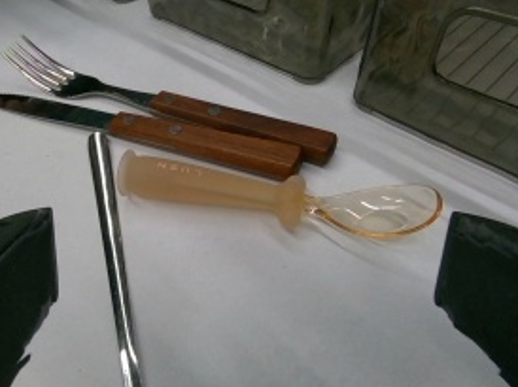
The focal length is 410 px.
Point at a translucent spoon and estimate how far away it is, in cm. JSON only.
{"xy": [382, 212], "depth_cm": 16.6}
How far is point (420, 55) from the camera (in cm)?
17.3
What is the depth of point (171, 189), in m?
0.174
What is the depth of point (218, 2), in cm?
24.1
